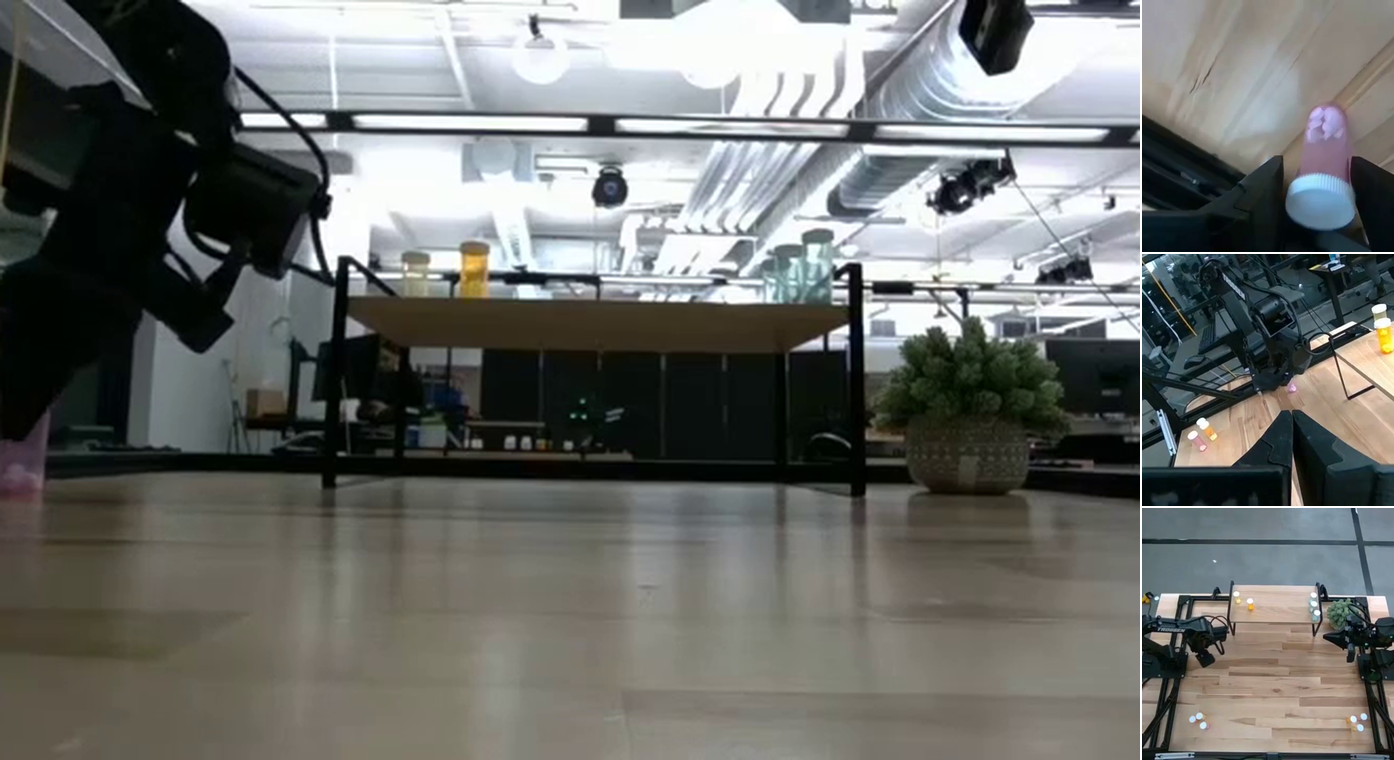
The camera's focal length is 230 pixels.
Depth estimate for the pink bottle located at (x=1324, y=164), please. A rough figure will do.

9 centimeters.

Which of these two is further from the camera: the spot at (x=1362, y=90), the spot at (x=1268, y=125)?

The spot at (x=1268, y=125).

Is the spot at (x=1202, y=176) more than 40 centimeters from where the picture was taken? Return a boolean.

False

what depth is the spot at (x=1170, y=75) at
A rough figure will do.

13 centimeters.

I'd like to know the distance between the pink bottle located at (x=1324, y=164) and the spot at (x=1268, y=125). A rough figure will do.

5 centimeters.

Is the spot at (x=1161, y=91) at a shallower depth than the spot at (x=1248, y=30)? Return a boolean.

False

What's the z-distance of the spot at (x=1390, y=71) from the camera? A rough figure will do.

10 centimeters.

